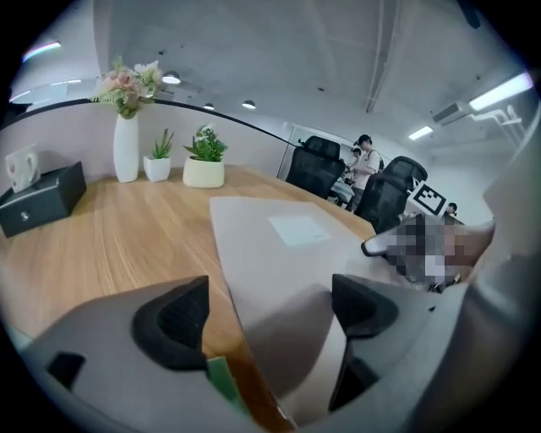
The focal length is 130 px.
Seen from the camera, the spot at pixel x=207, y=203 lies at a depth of 10.9 inches.
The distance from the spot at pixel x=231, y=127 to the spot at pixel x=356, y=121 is 198.0 inches.
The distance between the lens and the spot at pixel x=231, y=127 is 21.4 inches.
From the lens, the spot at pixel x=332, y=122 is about 145.5 inches away.
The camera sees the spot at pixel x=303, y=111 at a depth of 151.0 inches.
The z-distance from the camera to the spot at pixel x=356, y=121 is 130.7 inches.
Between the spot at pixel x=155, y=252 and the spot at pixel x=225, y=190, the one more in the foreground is the spot at pixel x=155, y=252.
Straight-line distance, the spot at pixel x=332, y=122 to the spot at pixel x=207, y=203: 207.8 inches.
